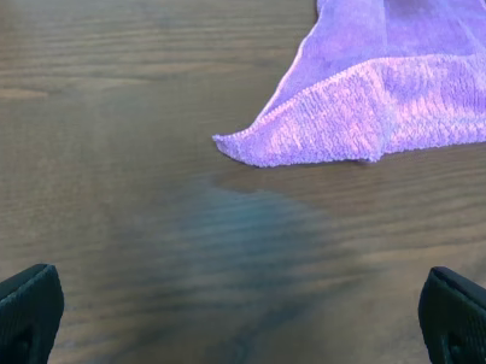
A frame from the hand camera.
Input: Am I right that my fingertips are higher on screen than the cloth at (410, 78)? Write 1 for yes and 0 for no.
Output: 0
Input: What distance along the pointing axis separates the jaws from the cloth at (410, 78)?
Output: 0.181 metres
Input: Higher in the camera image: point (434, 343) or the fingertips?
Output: the fingertips
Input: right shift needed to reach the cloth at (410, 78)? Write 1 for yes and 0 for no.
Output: 1
